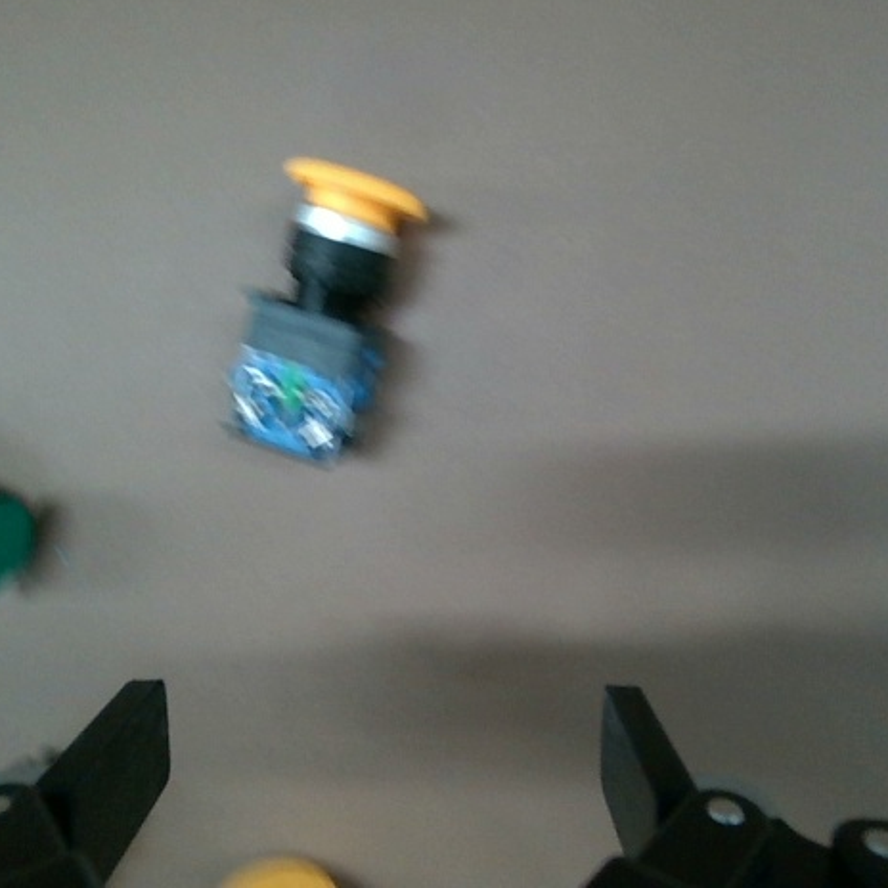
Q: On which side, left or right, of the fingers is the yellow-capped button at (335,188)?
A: Left
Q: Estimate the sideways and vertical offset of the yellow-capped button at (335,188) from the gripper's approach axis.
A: Left by 17 mm, up by 120 mm
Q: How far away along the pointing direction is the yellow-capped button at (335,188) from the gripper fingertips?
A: Approx. 50 mm
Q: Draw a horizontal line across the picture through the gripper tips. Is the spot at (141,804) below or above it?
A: Below
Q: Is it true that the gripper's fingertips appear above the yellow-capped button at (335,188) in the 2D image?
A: No
